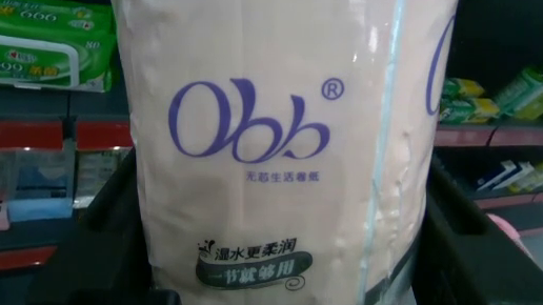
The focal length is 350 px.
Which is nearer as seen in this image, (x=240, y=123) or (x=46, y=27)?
(x=240, y=123)

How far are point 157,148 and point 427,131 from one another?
0.184ft

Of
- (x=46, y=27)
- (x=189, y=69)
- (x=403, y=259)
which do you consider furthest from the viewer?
(x=46, y=27)

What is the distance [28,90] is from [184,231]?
45.4 centimetres

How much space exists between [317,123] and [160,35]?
0.106 feet

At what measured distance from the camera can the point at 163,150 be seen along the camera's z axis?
0.218ft

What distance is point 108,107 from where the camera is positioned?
1.440 feet

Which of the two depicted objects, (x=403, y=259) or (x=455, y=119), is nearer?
(x=403, y=259)

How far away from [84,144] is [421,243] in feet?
1.44

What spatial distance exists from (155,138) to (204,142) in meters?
0.01

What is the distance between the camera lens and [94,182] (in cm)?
74.3

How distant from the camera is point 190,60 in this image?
0.195 feet

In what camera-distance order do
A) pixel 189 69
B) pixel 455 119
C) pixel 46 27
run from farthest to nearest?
pixel 455 119 > pixel 46 27 > pixel 189 69

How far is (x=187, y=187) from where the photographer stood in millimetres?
68

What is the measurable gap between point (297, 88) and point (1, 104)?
0.46 meters

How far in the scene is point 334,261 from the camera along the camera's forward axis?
7.6 cm

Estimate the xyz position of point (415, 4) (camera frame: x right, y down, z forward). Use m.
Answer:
(0.025, -0.026, 0.062)

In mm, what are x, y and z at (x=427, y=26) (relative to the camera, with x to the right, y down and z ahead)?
(28, -23, 65)

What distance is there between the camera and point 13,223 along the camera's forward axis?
66.8 cm

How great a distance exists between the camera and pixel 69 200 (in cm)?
70.4

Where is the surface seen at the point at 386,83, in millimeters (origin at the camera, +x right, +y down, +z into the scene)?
(21, -13, 65)

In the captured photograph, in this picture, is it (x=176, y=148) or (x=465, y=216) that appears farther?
(x=465, y=216)

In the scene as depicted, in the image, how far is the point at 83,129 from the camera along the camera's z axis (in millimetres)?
419
